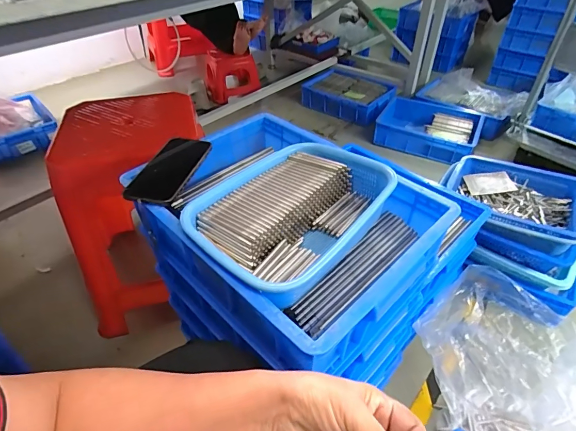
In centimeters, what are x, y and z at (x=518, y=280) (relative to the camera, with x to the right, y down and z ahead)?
(57.8, 16.2, 89.5)

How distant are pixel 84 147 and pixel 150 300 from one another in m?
0.365

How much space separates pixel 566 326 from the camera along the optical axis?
851 mm

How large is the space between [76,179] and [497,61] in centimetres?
213.8

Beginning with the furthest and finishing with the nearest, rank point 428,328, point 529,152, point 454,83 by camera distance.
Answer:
1. point 454,83
2. point 529,152
3. point 428,328

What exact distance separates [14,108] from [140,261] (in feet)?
2.852

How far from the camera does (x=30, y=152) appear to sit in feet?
4.670

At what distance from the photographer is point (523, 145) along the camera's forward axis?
1.334 metres

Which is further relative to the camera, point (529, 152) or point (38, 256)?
point (529, 152)

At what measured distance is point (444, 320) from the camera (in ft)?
2.753

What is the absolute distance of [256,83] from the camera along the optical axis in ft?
6.710

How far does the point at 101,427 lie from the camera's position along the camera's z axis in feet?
0.918

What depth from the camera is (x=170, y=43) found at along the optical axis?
81.25 inches

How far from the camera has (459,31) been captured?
2057 millimetres

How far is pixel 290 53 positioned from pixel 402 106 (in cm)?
88.8

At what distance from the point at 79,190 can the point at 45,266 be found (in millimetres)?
573

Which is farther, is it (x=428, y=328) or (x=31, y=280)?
(x=31, y=280)

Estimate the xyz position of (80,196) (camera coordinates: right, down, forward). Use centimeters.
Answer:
(-37.9, -3.4, 65.2)

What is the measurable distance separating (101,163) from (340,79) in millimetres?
1520

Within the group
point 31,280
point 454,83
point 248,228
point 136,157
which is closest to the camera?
point 248,228

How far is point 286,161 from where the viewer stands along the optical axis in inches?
23.24

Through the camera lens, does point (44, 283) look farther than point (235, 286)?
Yes

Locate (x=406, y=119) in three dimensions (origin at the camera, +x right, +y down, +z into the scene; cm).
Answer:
(55.1, -44.8, 166.0)
